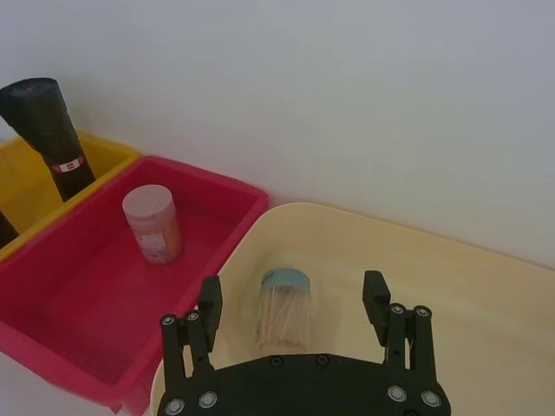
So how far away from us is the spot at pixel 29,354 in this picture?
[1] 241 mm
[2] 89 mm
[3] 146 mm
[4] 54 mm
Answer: [1]
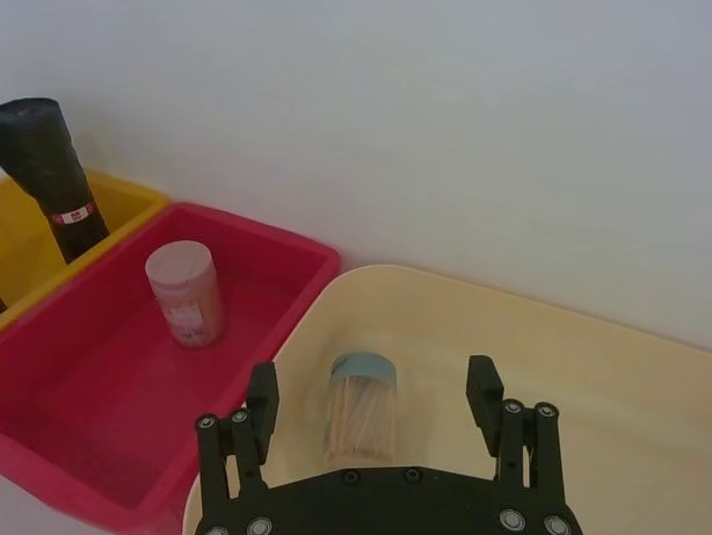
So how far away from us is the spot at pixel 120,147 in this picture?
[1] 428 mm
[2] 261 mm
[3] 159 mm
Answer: [1]
